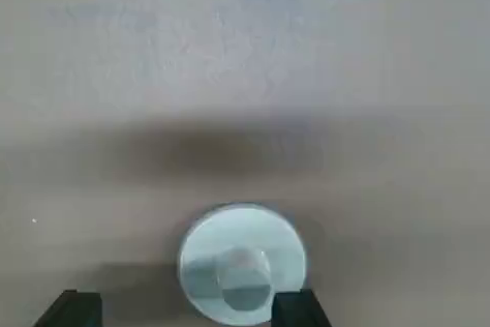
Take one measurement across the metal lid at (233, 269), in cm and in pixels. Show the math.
Actual size ≈ 6.1 cm
Edges: (195, 308), (284, 219)
Size in the image = sqrt((284 - 195)^2 + (308 - 219)^2) = 126 px
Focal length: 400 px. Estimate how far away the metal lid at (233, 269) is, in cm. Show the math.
Depth = focal length * actual size / size in the image = 400 * 6.1 / 126 = 19.4 cm
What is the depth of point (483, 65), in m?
0.180
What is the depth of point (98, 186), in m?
0.189
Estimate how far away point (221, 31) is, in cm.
17.7
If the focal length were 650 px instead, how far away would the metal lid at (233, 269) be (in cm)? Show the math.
Depth = focal length * actual size / size in the image = 650 * 6.1 / 126 = 31.5 cm
